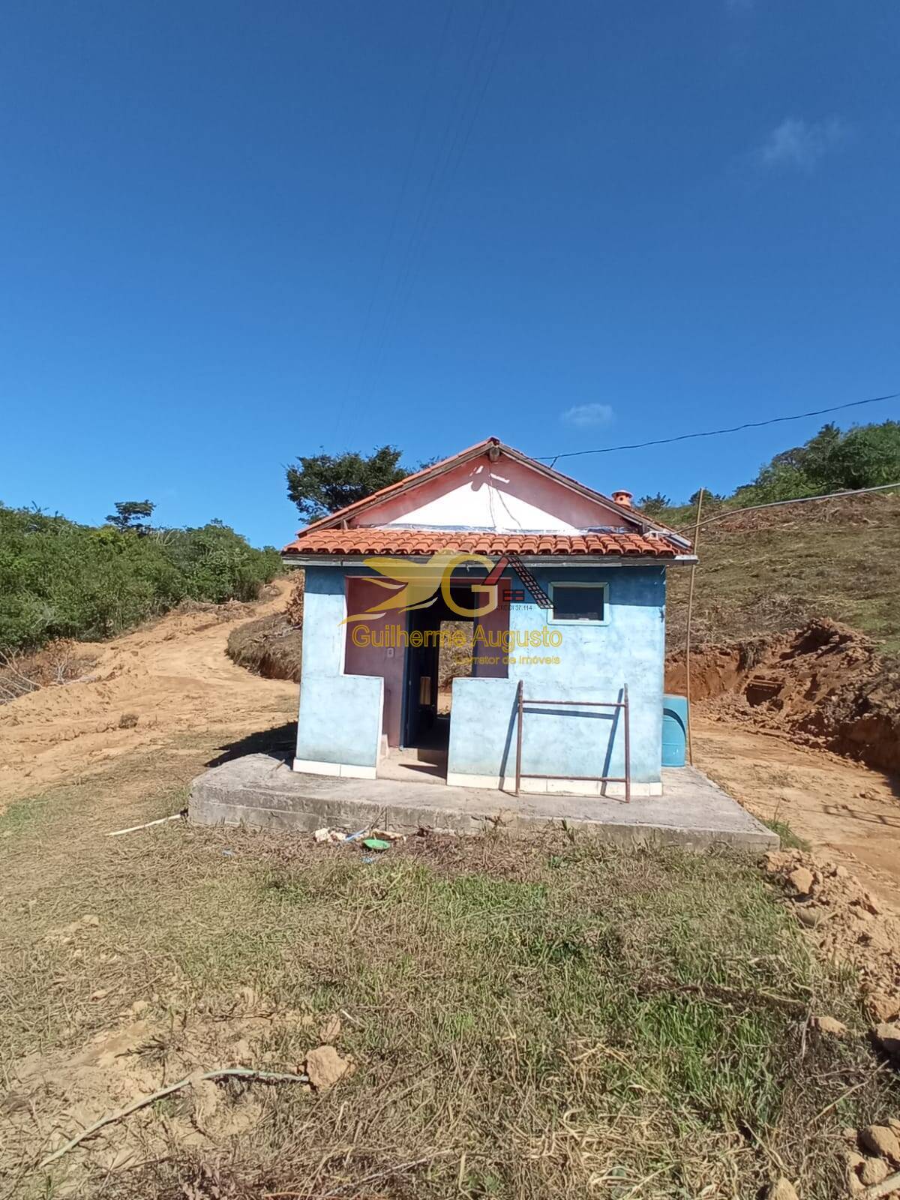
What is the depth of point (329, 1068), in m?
3.236
